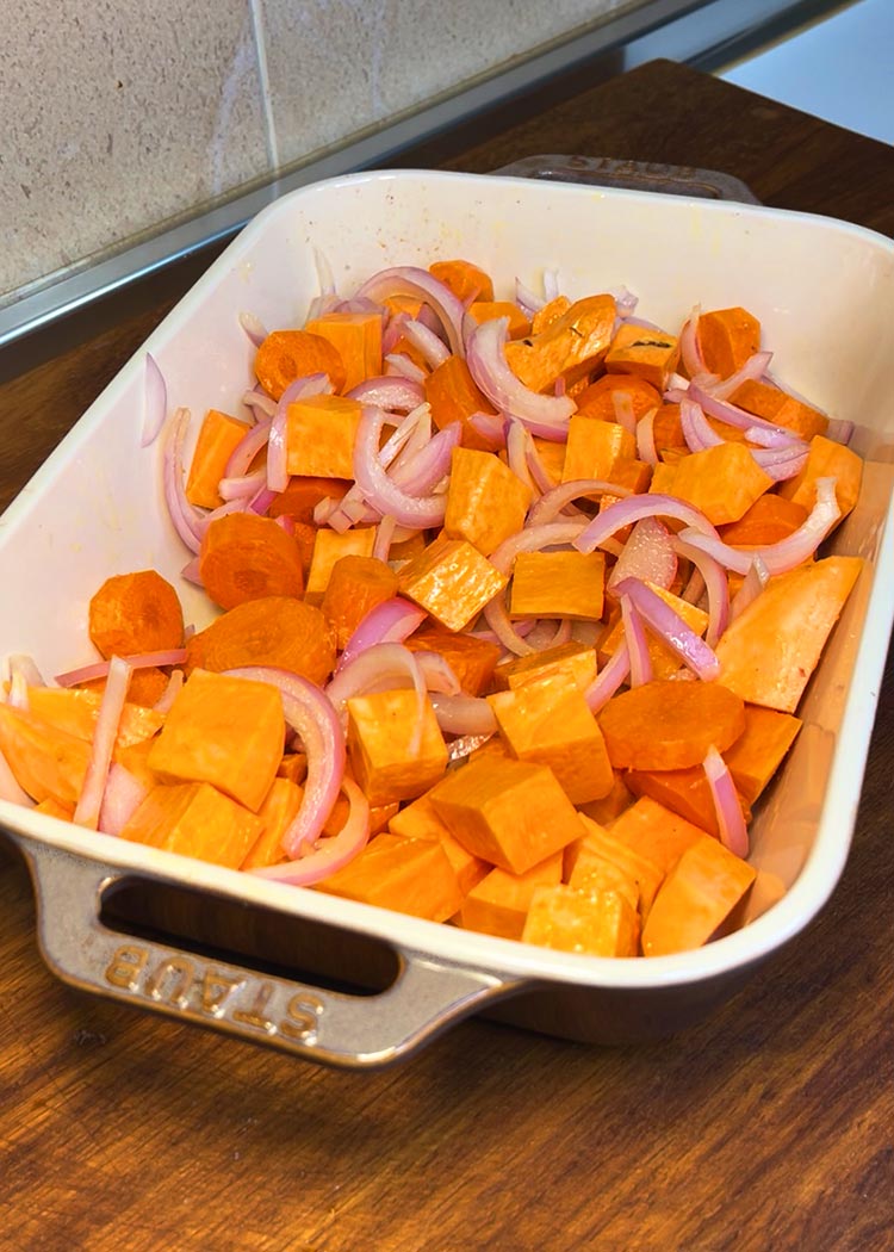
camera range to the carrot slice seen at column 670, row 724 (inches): 21
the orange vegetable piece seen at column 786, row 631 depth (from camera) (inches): 21
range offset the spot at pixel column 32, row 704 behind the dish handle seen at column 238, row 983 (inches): 3
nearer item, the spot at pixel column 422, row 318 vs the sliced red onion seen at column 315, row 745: sliced red onion seen at column 315, row 745
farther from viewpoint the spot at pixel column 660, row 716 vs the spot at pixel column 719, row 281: spot at pixel column 719, row 281
